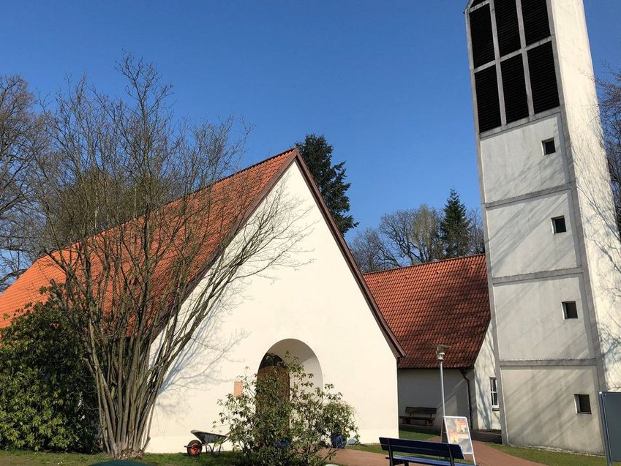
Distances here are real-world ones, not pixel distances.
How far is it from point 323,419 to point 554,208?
13.3 m

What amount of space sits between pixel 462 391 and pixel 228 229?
49.9ft

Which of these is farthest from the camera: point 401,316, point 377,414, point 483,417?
point 401,316

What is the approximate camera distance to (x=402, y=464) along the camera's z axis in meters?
12.0

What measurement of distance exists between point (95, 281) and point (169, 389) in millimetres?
3165

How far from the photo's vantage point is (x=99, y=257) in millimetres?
12482

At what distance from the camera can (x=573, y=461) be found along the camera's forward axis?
53.3 ft

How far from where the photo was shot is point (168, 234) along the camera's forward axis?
12844 mm

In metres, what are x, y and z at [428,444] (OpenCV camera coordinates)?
(2.11, 3.77, 9.98)

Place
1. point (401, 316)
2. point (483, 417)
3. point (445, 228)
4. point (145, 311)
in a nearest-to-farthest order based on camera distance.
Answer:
1. point (145, 311)
2. point (483, 417)
3. point (401, 316)
4. point (445, 228)

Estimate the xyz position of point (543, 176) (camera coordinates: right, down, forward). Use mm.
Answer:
(8712, -2105, 21065)

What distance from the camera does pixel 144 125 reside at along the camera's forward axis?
41.9ft

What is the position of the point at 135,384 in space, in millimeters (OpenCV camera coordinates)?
(-3804, 3293, 11911)

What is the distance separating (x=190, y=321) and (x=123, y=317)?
6.87 ft

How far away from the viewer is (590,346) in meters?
18.7

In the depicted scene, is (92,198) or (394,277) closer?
(92,198)

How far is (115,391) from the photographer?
39.1 ft

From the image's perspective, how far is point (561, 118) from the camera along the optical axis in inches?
819

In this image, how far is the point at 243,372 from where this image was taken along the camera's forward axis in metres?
14.9

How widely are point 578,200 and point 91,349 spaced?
16610 millimetres

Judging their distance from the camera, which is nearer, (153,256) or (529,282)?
(153,256)

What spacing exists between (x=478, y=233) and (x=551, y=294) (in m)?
27.8

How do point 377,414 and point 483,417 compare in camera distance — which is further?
point 483,417
